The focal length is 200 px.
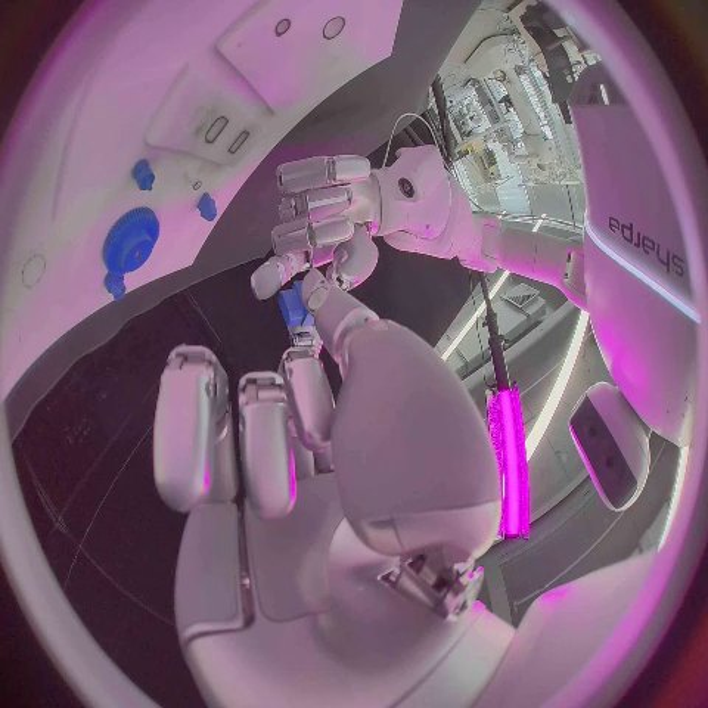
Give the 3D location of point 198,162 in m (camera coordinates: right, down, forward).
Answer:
(-0.140, -0.144, 0.121)

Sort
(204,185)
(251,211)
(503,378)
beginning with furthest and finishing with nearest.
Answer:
1. (503,378)
2. (251,211)
3. (204,185)

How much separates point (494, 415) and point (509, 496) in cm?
21.2

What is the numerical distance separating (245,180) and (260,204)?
10.8 centimetres

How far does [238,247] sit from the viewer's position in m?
0.392

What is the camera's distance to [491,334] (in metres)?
0.585

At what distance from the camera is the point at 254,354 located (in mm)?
872

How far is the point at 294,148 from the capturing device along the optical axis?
0.761 feet

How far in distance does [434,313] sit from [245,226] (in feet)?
3.922

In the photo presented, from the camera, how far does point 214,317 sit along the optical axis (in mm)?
751

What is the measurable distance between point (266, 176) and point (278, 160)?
29 mm

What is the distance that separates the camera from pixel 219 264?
1.212 feet

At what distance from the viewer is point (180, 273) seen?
248mm

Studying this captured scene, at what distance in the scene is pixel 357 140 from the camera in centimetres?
35.5

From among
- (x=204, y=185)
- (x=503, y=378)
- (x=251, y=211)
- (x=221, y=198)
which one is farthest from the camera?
(x=503, y=378)

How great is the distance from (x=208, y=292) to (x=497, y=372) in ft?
3.769

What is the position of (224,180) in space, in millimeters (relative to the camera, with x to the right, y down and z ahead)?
(-149, -168, 178)

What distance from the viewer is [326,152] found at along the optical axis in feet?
1.044

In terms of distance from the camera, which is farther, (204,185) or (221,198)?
(221,198)

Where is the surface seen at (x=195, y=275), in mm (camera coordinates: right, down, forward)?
(-291, -120, 303)

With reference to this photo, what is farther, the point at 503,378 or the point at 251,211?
the point at 503,378

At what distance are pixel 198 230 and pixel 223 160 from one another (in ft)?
0.366
